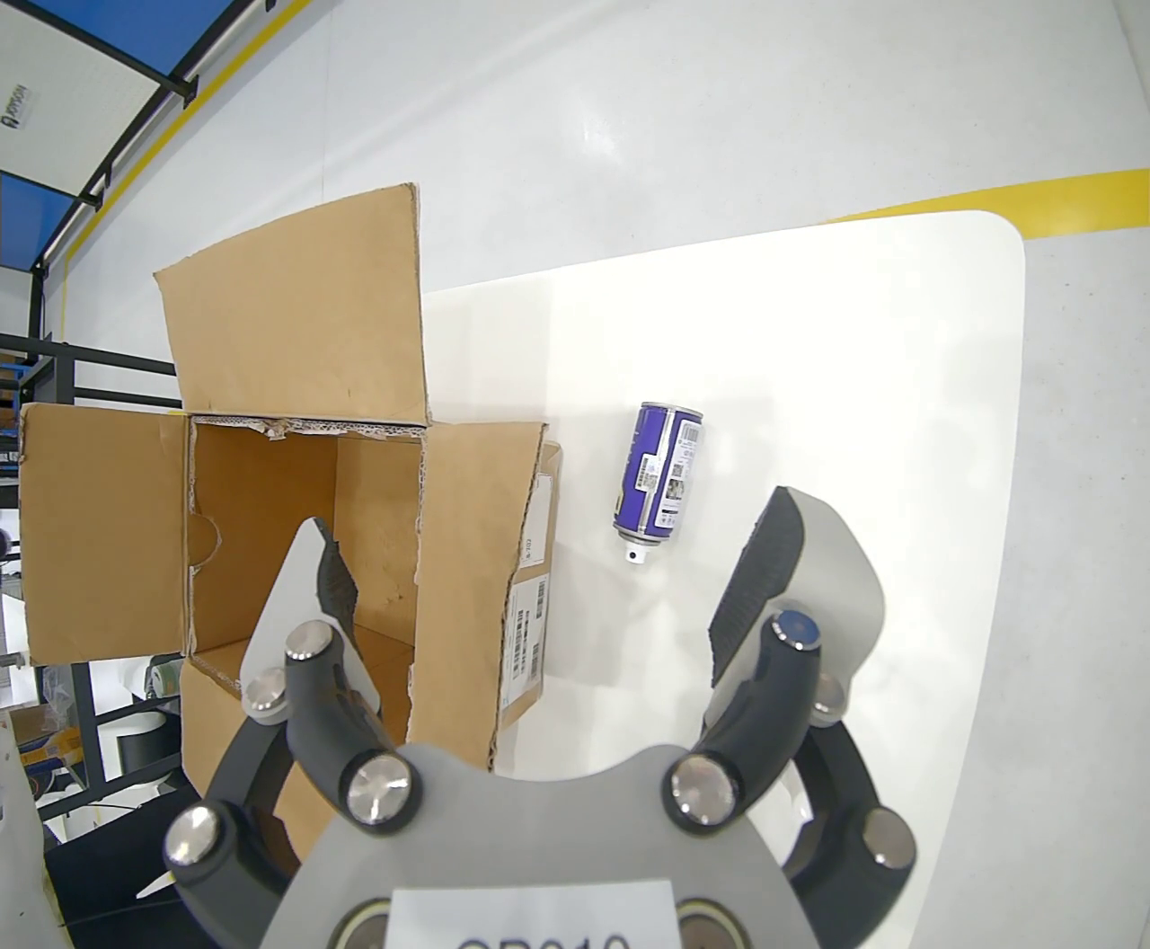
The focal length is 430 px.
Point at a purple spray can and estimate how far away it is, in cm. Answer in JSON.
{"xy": [659, 486], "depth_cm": 29.8}
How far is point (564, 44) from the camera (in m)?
1.081
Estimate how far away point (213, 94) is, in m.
1.909
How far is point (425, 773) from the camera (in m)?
0.060
